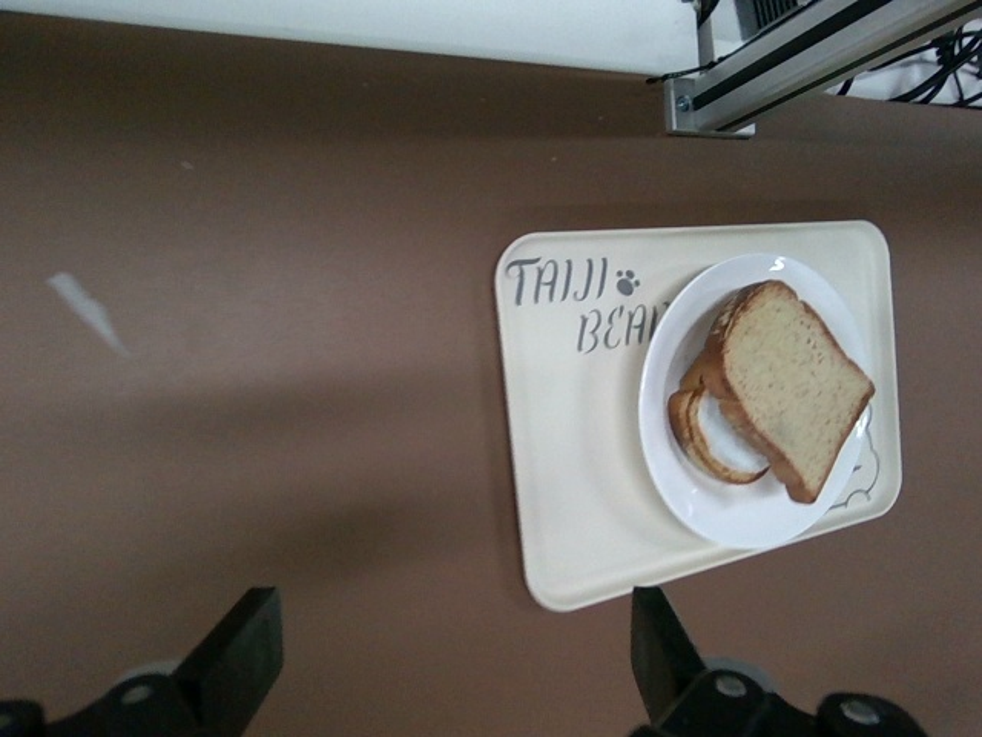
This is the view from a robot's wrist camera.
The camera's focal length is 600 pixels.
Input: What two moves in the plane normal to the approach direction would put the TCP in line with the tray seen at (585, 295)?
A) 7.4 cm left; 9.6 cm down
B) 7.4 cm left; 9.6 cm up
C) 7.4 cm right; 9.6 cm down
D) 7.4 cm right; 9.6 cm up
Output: D
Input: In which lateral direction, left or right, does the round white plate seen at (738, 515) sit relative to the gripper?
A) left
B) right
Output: B
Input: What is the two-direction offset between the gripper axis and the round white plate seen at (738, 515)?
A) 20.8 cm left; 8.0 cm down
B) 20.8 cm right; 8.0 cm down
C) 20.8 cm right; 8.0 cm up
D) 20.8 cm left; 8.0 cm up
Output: B
